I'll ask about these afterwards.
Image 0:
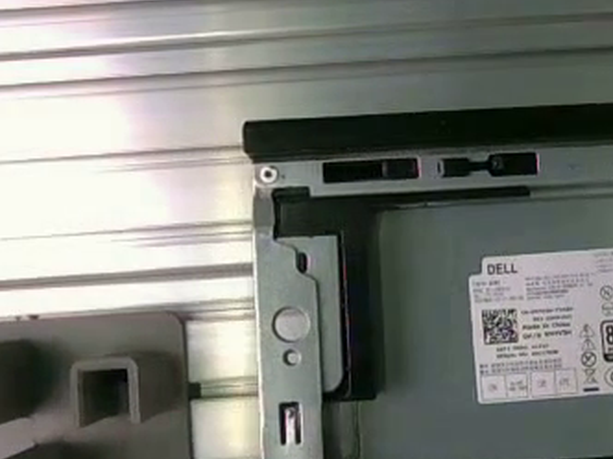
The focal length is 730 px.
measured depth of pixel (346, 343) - 0.202 metres
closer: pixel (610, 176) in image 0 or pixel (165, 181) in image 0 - Pixel (610, 176) in image 0
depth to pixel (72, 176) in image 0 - 0.393 metres
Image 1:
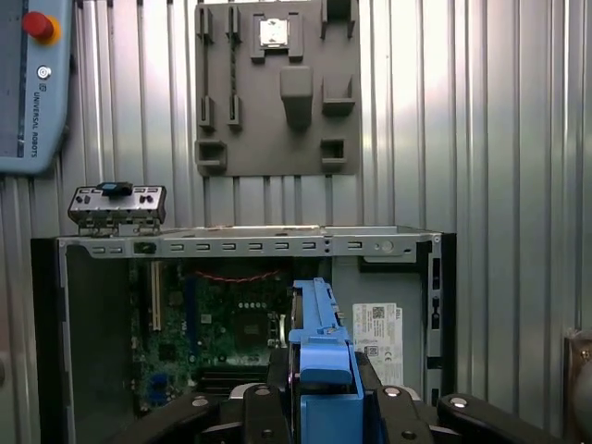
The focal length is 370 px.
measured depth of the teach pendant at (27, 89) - 0.442 metres
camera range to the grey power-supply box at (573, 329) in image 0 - 0.205 metres
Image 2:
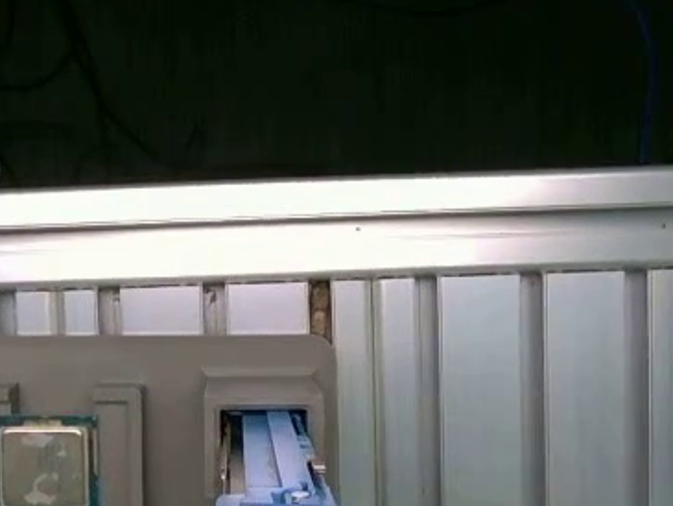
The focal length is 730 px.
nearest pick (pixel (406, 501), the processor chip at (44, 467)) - The processor chip at (44, 467)
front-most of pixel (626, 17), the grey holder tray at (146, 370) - The grey holder tray at (146, 370)
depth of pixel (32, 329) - 0.263 metres
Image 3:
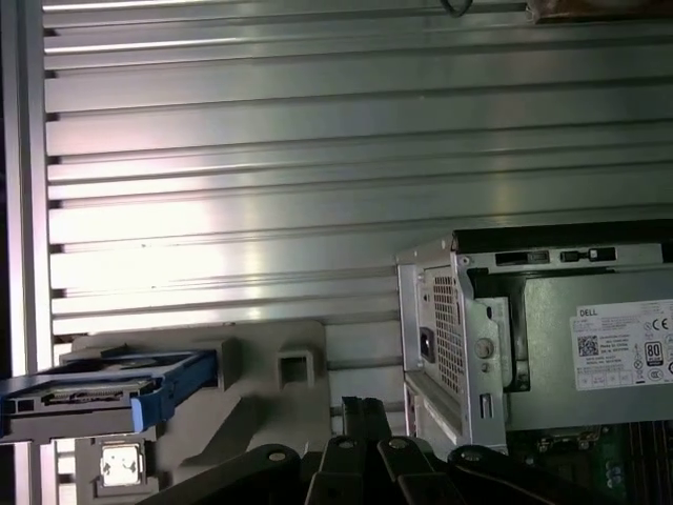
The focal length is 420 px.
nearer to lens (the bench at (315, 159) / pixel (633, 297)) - Pixel (633, 297)
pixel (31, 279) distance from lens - 0.364 metres
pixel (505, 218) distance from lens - 0.376 metres
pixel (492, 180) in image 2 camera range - 0.285 metres
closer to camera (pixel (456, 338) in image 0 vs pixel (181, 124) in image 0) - Pixel (456, 338) in image 0
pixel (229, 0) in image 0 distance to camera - 0.391 metres
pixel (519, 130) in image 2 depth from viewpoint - 1.157 metres
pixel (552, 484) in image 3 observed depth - 0.094 metres
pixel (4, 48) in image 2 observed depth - 1.058 metres
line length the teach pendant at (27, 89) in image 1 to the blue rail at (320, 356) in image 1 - 0.510 metres
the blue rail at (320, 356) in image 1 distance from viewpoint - 0.124 metres
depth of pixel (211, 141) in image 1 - 0.428 metres
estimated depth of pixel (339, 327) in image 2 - 0.279 metres
